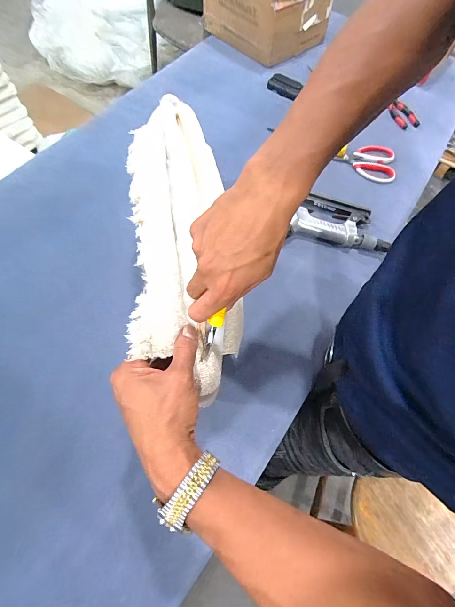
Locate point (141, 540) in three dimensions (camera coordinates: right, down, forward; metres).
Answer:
(-0.113, 0.309, 0.398)

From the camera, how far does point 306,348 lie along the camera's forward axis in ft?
1.747

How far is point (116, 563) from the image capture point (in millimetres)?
386

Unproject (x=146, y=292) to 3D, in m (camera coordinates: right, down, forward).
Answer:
(-0.087, -0.012, 0.330)

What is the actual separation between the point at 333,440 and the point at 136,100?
0.887m

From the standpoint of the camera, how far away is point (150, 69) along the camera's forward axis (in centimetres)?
190.8

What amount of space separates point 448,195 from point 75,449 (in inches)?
21.13

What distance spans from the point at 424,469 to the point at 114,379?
0.335 meters

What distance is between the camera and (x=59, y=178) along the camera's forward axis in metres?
0.682

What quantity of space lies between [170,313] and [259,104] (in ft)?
2.397

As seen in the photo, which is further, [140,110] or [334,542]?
[140,110]

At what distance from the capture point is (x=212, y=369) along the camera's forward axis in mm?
308

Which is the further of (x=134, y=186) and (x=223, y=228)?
(x=134, y=186)

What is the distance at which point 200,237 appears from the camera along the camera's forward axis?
0.890 ft

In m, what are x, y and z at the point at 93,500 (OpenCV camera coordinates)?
(-0.178, 0.262, 0.405)

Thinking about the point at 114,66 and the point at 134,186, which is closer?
the point at 134,186

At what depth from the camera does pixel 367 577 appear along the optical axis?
197 millimetres

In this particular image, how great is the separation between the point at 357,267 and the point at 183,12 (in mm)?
1701

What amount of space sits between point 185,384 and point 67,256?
1.467 feet

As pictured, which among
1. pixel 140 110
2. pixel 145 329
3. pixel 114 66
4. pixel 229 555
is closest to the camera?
pixel 229 555

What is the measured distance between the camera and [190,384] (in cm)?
26.8

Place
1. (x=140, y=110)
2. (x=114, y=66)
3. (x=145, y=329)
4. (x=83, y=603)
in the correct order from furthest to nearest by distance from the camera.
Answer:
(x=114, y=66), (x=140, y=110), (x=83, y=603), (x=145, y=329)

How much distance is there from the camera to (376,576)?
199mm
